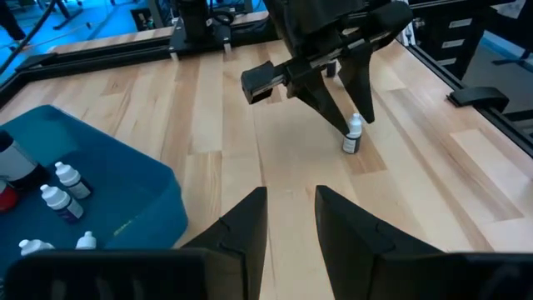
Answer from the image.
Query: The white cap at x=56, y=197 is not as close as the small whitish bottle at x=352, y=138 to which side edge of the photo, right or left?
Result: right
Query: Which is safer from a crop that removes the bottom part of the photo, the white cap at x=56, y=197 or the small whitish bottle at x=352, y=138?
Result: the small whitish bottle
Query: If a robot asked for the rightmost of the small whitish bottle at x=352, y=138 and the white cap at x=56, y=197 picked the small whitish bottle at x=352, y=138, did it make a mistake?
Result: no
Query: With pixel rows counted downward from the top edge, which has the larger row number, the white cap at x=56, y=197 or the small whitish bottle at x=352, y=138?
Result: the white cap
